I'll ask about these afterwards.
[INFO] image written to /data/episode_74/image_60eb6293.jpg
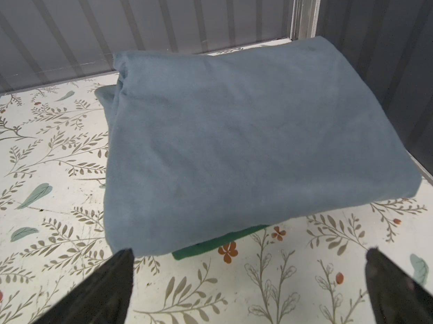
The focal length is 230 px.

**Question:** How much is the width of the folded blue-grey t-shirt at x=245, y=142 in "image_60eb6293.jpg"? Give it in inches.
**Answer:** Best guess: 9.6 inches.

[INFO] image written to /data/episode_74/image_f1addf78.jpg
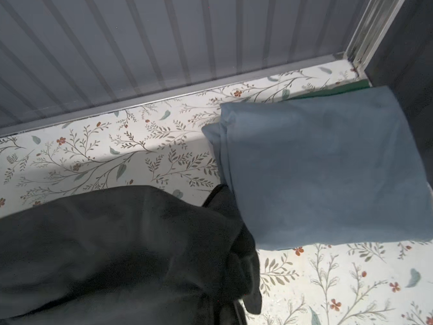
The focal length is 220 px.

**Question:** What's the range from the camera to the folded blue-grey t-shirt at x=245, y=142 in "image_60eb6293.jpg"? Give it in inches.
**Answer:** Its depth is about 7.9 inches.

